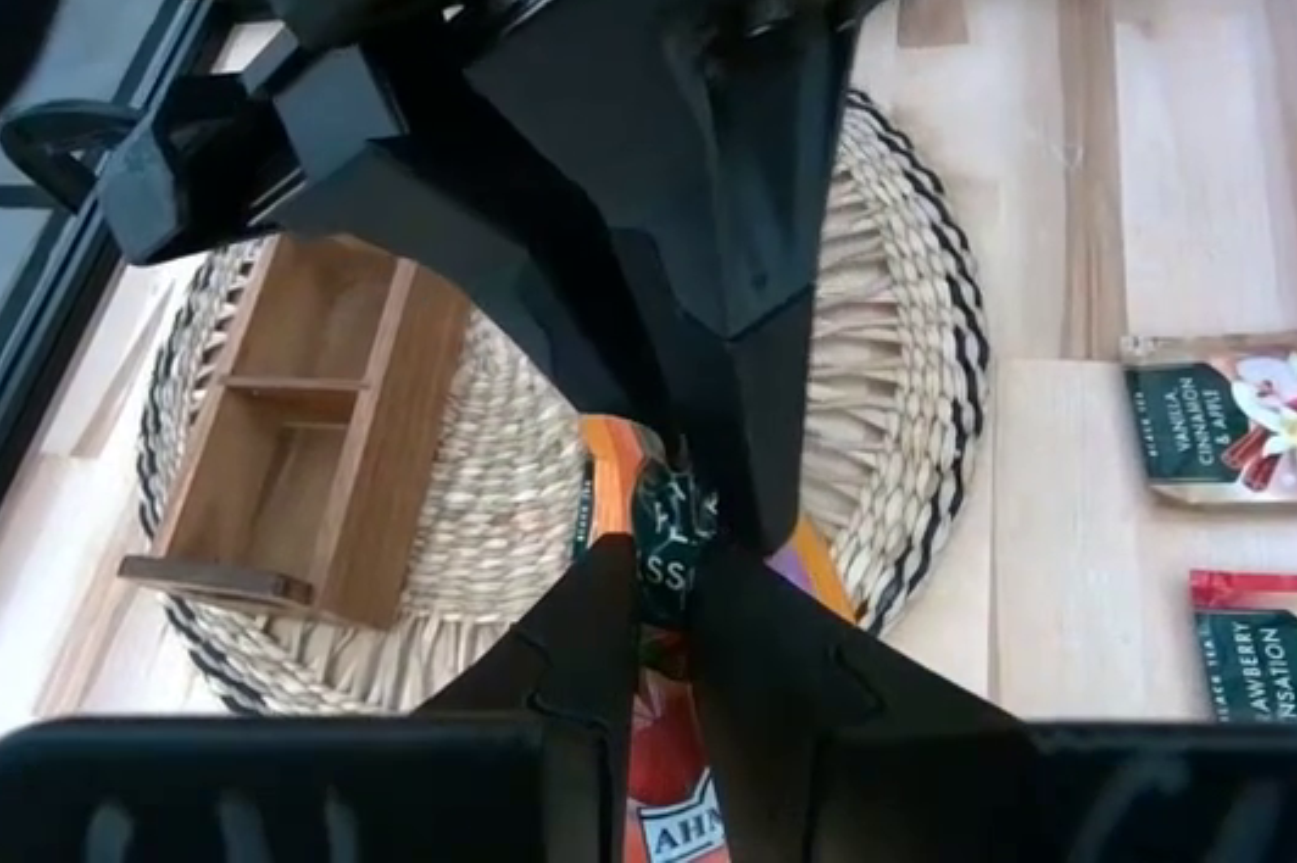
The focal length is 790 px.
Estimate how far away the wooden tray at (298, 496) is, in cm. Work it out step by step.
Actual span ≈ 8.9 cm
Opposite edges: (208, 402), (431, 461)
Span in pixels = √((431 - 208)² + (461 - 402)²) = 231 px
Depth = focal length · actual span / span in pixels = 790 · 8.9 / 231 = 30.4 cm
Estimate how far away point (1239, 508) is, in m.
0.250
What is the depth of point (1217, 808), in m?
0.036
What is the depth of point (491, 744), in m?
0.035
